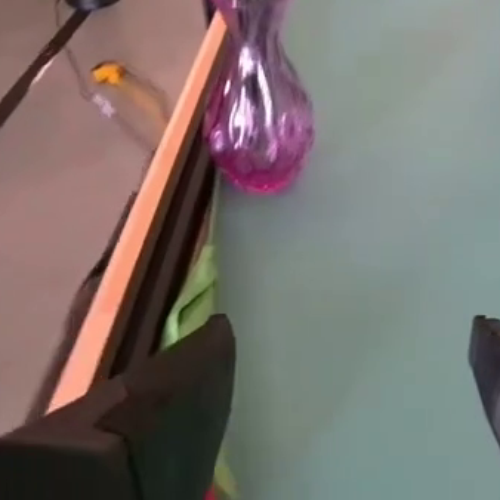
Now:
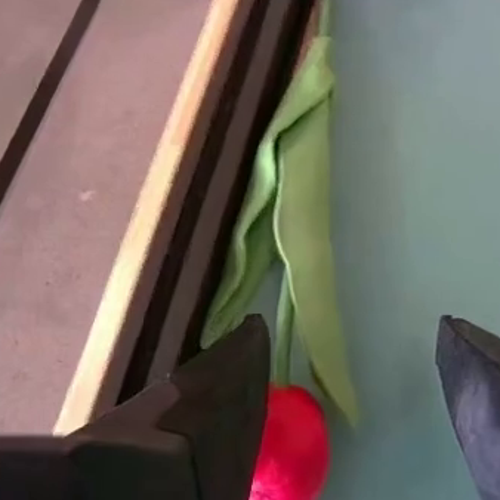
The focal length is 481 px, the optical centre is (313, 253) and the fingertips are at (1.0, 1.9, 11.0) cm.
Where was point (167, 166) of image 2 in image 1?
[106, 331]
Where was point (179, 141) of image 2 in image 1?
[113, 314]
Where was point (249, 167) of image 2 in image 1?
[159, 336]
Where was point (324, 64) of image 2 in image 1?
[211, 262]
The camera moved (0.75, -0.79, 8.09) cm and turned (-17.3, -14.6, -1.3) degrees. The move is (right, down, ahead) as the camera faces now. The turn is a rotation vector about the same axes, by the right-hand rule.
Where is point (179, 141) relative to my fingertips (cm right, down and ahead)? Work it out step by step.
Match in image 1: (113, 314)
Lens distortion: small
Corrected for the turn = (113, 314) rotated by (17.3, 14.6, 1.3) degrees = (246, 165)
Disparity in x = 246 - 179 = 67 px
Pixels from centre = 246 - 313 = -67 px
Depth = (focal length × move right - pixels from centre × move ahead) / disparity = (481 × 0.75 - (-67) × 8.09) / 67 = (360.75 - (-542.03)) / 67 = 902.78 / 67 = 13.5 cm
Right of the camera = (x - centre x) × depth / focal length = (179 - 313) × 13.5 / 481 = -3.8 cm
Down from the camera = (y - centre y) × depth / focal length = (141 - 253) × 13.5 / 481 = -3.1 cm
From the fingertips = (right, down, depth) - fingertips = (-3.8, -3.1, 13.5) - (1.0, 1.9, 11.0) = (-4.8, -5.0, 2.5) cm
Between the fingers? no
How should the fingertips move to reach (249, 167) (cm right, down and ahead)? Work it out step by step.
Match in image 1: (159, 336)
Lens distortion: small
Corrected for the turn = (159, 336) rotated by (17.3, 14.6, 1.3) degrees = (288, 186)
Disparity in x = 288 - 249 = 39 px
Pixels from centre = 288 - 313 = -25 px
Depth = (focal length × move right - pixels from centre × move ahead) / disparity = (481 × 0.75 - (-25) × 8.09) / 39 = (360.75 - (-202.25)) / 39 = 563 / 39 = 14.4 cm
Right of the camera = (x - centre x) × depth / focal length = (249 - 313) × 14.4 / 481 = -1.9 cm
Down from the camera = (y - centre y) × depth / focal length = (167 - 253) × 14.4 / 481 = -2.6 cm
From the fingertips = (right, down, depth) - fingertips = (-1.9, -2.6, 14.4) - (1.0, 1.9, 11.0) = (-2.9, -4.5, 3.4) cm
Between the fingers? no
